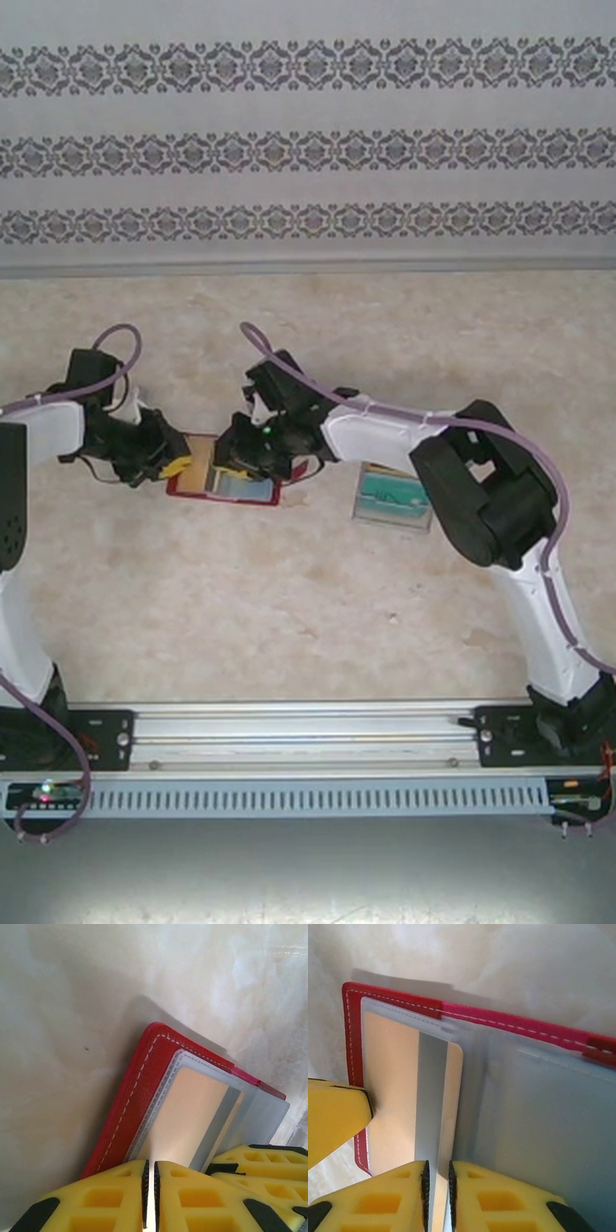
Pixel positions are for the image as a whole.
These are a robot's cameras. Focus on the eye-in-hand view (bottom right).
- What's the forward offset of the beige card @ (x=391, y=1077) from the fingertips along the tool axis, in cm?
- 3 cm.
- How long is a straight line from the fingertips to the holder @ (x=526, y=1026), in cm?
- 6 cm.
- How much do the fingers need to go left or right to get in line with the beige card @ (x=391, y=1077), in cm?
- Left: 2 cm.
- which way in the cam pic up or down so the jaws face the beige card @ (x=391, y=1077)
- Up.
